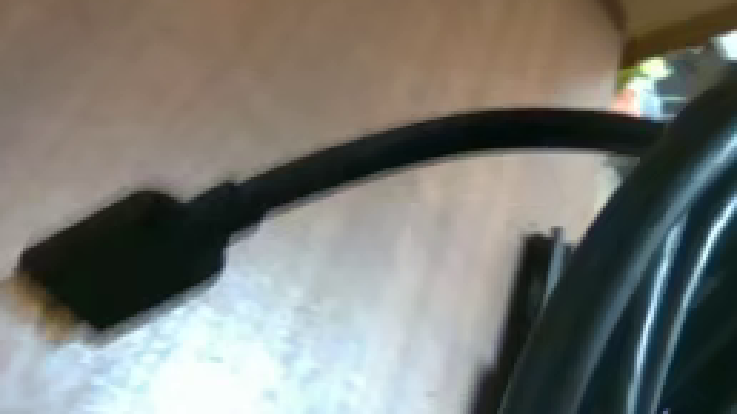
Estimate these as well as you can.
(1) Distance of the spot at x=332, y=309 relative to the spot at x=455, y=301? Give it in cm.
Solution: 9.8 cm
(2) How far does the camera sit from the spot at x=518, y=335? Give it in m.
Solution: 0.532 m
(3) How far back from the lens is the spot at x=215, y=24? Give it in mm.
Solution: 412 mm
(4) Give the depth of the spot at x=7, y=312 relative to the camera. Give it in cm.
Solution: 30.1 cm
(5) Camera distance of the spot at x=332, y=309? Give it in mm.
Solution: 414 mm
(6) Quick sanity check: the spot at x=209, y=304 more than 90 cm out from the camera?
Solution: no
